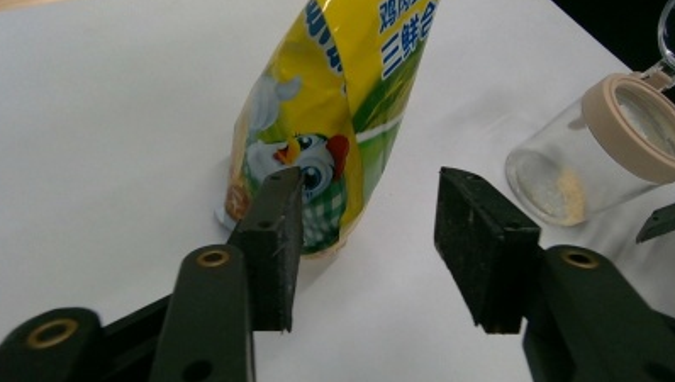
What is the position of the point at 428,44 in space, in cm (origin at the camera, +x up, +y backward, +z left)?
(14.2, -35.8, -8.8)

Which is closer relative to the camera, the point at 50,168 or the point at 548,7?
the point at 50,168

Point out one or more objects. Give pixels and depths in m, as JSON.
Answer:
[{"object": "pouch", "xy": [334, 116], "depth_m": 0.135}]

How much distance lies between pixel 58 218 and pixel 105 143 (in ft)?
0.160

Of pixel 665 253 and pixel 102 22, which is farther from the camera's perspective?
pixel 665 253

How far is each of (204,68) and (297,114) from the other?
0.151 meters

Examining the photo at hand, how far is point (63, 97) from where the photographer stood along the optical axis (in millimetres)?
211

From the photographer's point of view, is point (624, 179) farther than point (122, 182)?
Yes

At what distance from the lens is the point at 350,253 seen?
0.224 m

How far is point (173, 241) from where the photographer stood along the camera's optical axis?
0.193m

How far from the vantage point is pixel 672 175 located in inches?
8.83

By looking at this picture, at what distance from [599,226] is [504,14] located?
0.271 metres

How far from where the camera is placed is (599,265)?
0.069 metres

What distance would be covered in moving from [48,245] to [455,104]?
12.03 inches

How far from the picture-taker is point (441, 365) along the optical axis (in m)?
0.210

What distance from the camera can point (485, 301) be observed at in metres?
0.081

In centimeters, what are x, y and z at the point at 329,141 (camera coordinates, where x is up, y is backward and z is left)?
(1.9, -14.1, 0.3)

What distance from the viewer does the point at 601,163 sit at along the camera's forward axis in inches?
9.47
